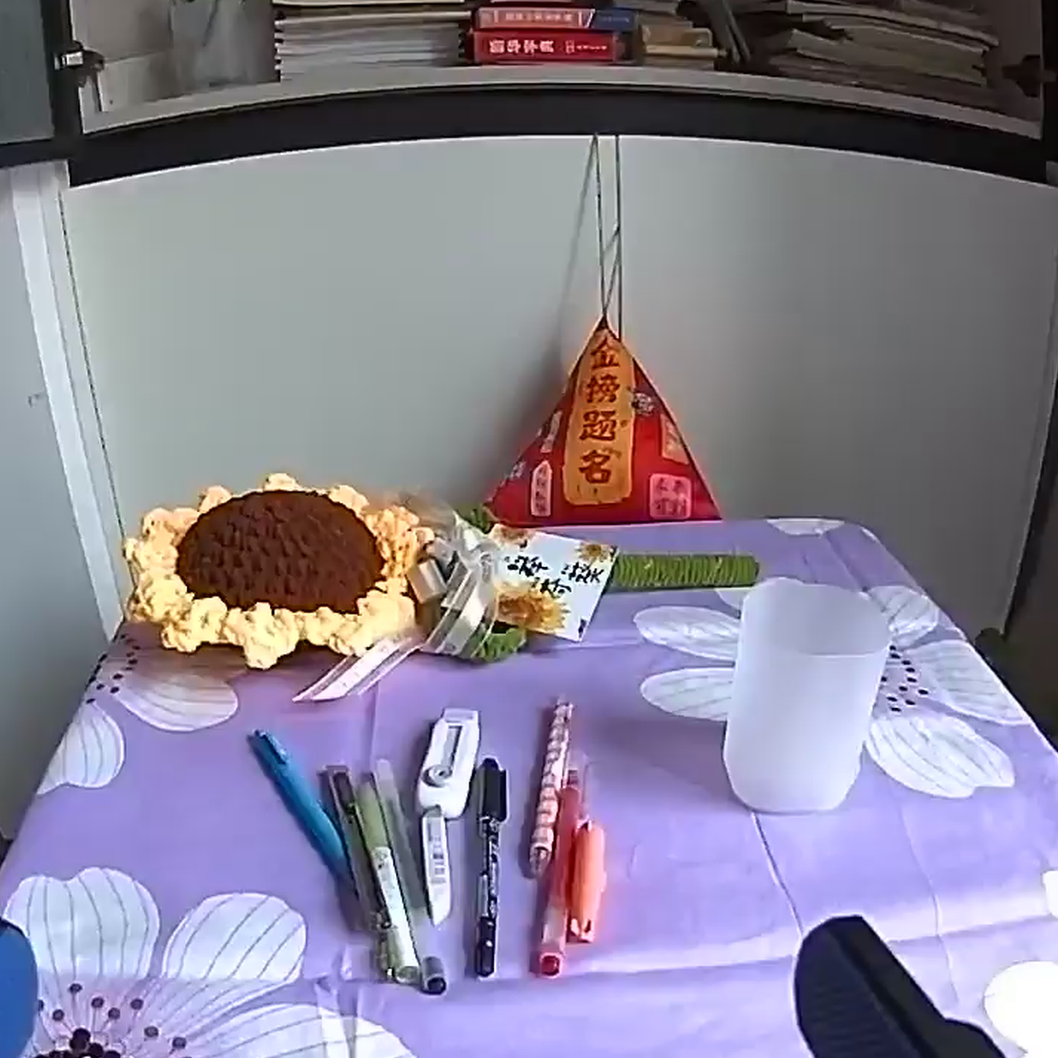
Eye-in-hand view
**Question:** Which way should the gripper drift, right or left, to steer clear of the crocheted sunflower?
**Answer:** Right

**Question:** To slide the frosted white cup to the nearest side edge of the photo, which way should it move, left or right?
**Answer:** Right

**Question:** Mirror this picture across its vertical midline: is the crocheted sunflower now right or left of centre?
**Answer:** Right

